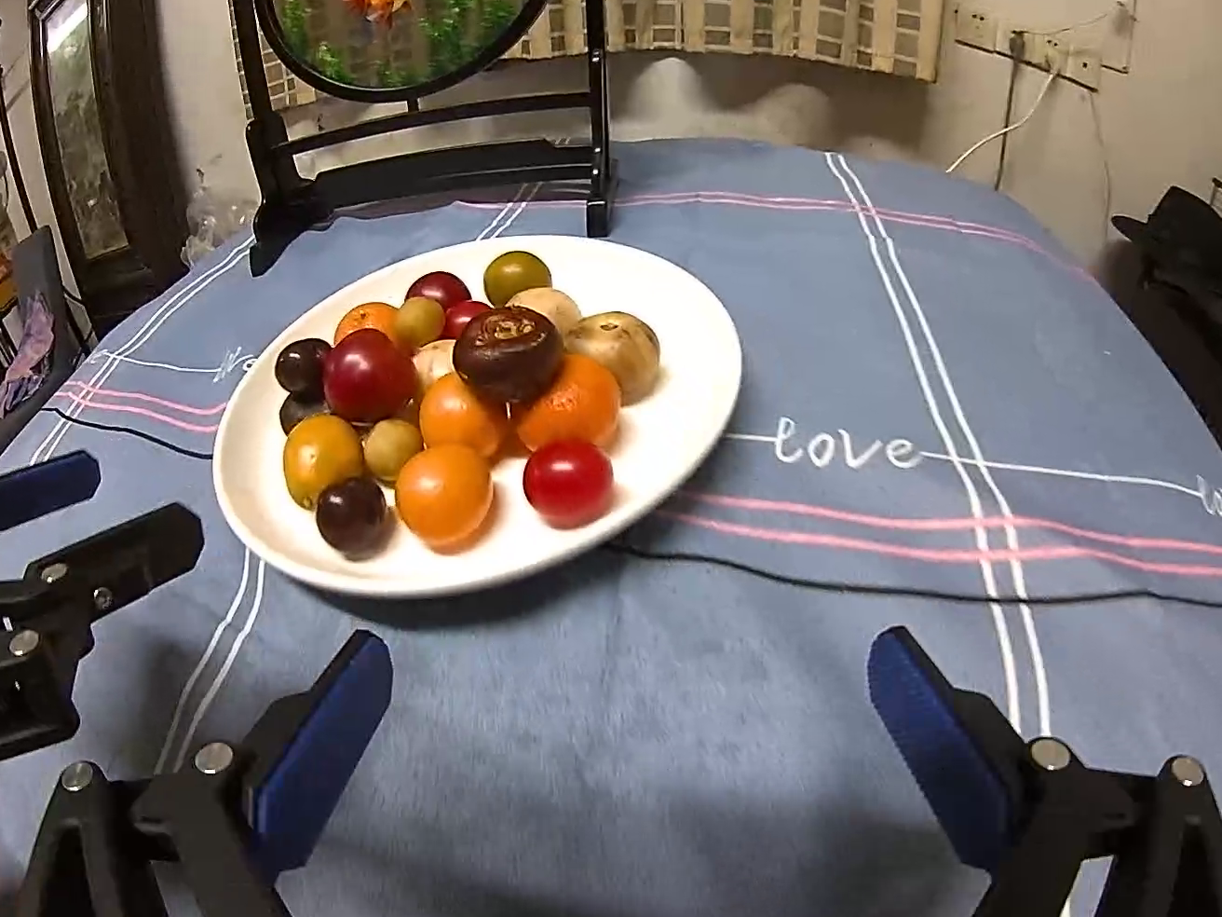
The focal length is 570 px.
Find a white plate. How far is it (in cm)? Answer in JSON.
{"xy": [669, 429], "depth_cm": 24.4}
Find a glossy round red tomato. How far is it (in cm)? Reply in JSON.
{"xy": [565, 479], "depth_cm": 19.8}
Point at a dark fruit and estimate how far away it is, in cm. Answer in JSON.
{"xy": [509, 352], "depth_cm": 20.2}
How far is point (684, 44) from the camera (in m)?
0.778
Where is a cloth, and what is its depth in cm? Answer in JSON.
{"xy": [632, 811], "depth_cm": 14.7}
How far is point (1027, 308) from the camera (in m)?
0.313
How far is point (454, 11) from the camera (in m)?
0.350
